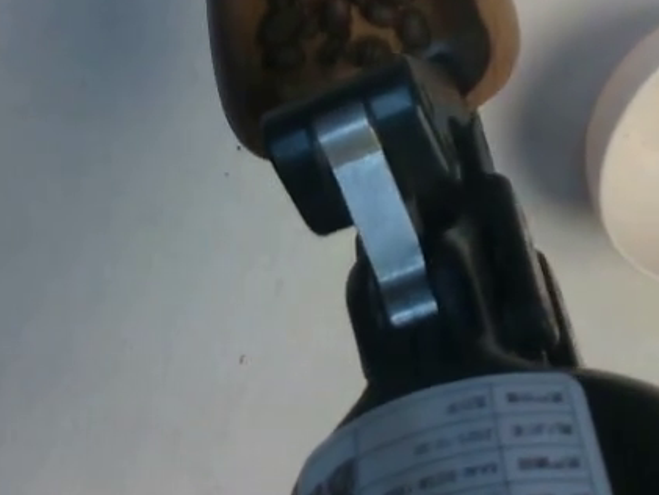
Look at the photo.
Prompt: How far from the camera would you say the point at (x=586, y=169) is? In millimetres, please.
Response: Around 422 millimetres

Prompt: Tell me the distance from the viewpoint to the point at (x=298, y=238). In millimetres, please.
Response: Around 415 millimetres

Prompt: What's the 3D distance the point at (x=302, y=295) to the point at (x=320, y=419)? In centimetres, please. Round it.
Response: Around 7 centimetres

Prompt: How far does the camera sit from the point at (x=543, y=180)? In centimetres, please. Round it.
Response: Around 42 centimetres

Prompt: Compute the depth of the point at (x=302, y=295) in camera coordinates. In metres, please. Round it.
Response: Around 0.43 metres

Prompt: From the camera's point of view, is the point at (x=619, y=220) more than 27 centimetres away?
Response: Yep

